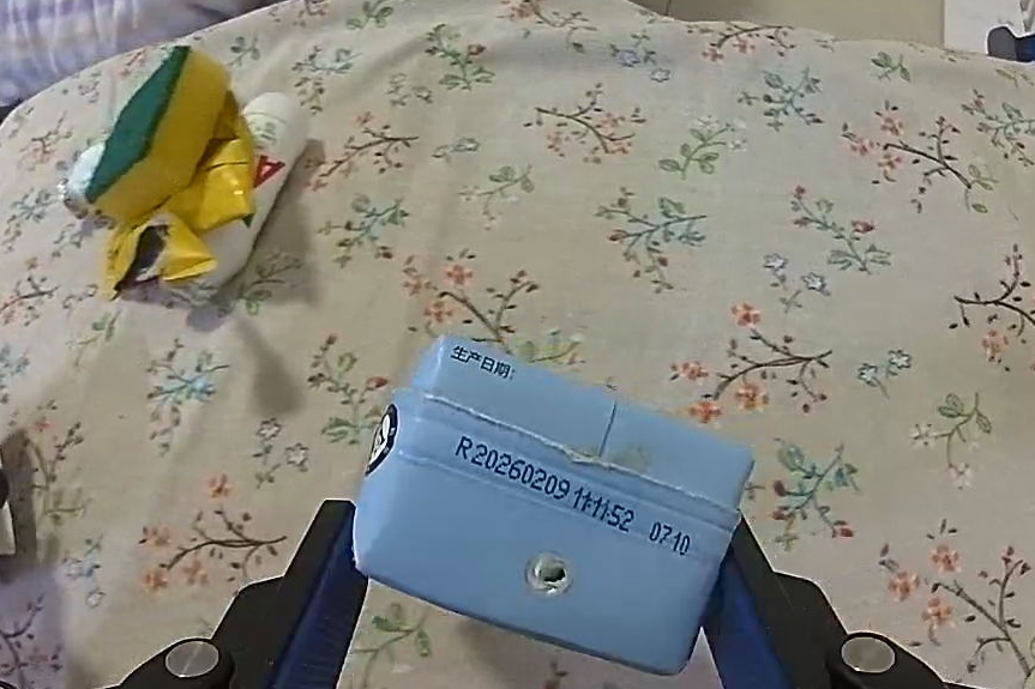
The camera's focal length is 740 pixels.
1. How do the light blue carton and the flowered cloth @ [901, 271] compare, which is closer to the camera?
light blue carton
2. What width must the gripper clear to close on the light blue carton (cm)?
3.5
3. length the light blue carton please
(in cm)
5.1
